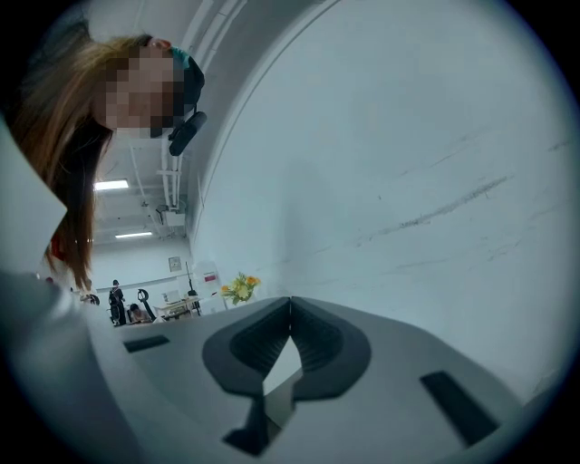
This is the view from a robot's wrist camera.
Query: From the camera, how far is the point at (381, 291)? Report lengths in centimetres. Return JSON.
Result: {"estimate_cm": 30.6}
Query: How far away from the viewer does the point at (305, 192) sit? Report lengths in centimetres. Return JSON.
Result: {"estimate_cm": 45.1}
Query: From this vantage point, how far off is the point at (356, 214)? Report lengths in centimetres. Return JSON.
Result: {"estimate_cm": 34.0}
